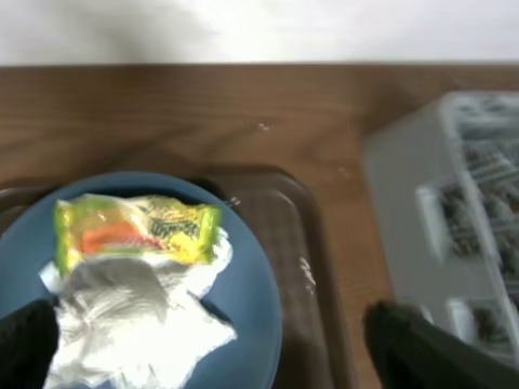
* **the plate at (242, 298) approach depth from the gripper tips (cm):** 14.5
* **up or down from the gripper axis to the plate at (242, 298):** down
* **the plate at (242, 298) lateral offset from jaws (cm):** right: 2.6
